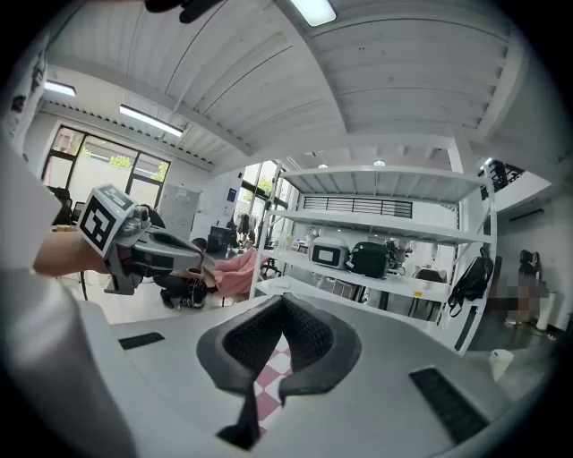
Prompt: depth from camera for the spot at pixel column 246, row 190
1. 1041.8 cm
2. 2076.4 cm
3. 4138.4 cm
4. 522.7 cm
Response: 4

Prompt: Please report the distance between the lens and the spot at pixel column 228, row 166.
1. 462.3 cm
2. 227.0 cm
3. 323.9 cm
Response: 3

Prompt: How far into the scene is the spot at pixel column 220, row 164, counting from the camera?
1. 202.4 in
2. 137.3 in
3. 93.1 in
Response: 2

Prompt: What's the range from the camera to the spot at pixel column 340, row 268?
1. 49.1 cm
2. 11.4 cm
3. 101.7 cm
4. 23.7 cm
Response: 3

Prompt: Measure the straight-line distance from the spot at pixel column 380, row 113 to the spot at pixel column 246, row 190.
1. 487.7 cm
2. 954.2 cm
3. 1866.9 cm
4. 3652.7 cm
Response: 1

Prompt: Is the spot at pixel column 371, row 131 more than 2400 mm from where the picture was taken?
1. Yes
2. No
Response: 2

